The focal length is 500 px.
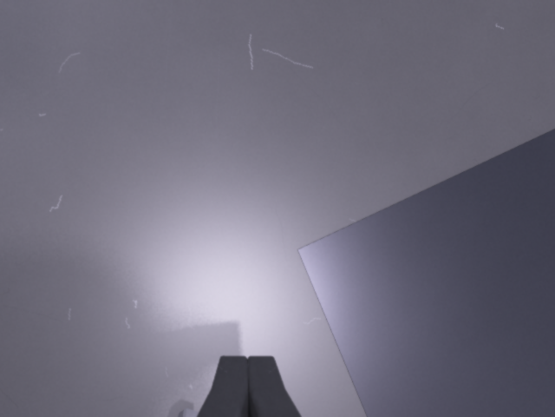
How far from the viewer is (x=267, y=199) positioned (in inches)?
7.61

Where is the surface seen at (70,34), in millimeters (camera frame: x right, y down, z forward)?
(-74, -62, 174)

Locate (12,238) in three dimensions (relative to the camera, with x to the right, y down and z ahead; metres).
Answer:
(-0.092, 0.010, 0.168)

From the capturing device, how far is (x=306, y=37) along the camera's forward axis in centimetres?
19.8

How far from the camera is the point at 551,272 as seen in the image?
0.747 ft

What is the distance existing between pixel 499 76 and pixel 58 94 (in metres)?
0.181

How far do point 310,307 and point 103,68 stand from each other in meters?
0.120

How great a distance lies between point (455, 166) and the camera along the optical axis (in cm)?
21.6

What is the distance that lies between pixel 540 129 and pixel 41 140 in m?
0.207

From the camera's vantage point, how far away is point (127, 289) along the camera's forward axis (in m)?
0.178

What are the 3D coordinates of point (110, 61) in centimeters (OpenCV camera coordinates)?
(-6.1, -5.4, 17.7)

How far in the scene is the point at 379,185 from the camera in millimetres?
206

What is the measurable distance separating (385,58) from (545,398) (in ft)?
0.532

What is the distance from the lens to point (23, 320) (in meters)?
0.168

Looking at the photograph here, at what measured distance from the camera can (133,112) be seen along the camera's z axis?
17.9cm

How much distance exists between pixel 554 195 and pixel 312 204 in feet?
0.368

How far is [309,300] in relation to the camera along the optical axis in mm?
197
